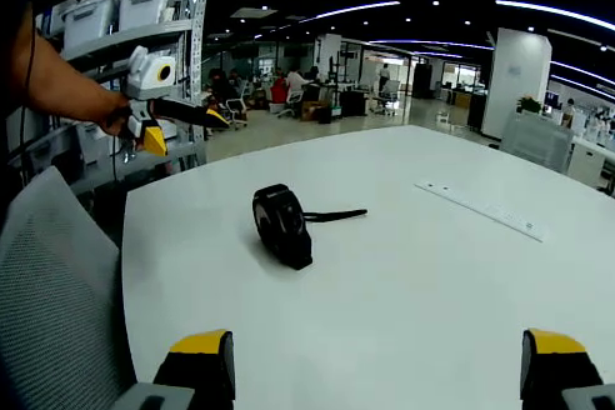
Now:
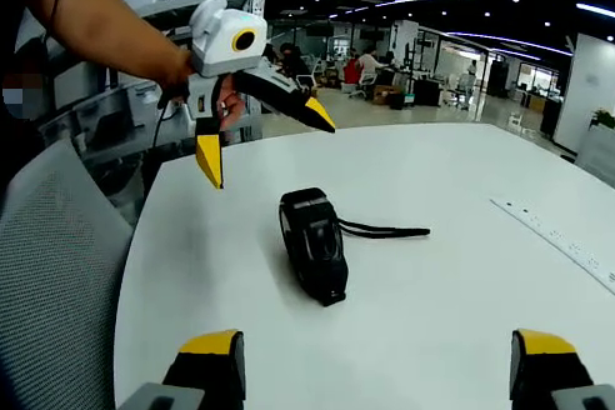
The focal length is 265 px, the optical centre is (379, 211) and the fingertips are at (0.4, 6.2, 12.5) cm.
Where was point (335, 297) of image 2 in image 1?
[305, 260]
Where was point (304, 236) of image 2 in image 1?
[277, 216]
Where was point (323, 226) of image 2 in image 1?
[291, 205]
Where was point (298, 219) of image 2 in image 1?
[271, 205]
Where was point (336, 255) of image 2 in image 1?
[301, 229]
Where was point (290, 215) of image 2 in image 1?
[265, 204]
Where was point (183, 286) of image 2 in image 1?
[178, 279]
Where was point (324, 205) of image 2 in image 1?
[289, 193]
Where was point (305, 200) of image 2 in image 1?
[274, 192]
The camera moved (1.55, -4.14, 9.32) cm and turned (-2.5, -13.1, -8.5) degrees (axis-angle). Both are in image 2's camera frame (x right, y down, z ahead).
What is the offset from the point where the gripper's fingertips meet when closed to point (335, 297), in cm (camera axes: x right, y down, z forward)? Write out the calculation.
In image 1: (305, 260)
Lens distortion: small
With the camera's turn undone = (305, 260) rotated by (2.5, 13.1, 8.5) degrees = (362, 240)
Shift in y = 240 - 297 = -57 px
Pixels from centre = 240 - 211 = 29 px
Depth = (focal length * move down - pixels from centre * move ahead) / shift = (265 * (-4.14) - 29 * 9.32) / (-57) = (-1097.1 - 270.28) / (-57) = -1367.38 / (-57) = 24.0 cm
Right of the camera ~ -4.2 cm
Down from the camera ~ 8.1 cm
From the fingertips = (right, down, depth) - fingertips = (-4.2, 8.1, 24.0) - (0.4, 6.2, 12.5) = (-4.6, 1.9, 11.5) cm
Would closing now pinch that exact spot? no
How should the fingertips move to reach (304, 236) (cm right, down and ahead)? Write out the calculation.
In image 1: (277, 216)
Lens distortion: too large to triangulate
Depth ~ 21.5 cm
Right of the camera ~ -6.3 cm
Down from the camera ~ 2.1 cm
From the fingertips = (right, down, depth) - fingertips = (-6.3, 2.1, 21.5) - (0.4, 6.2, 12.5) = (-6.7, -4.1, 9.0) cm
Would closing now pinch that exact spot? no
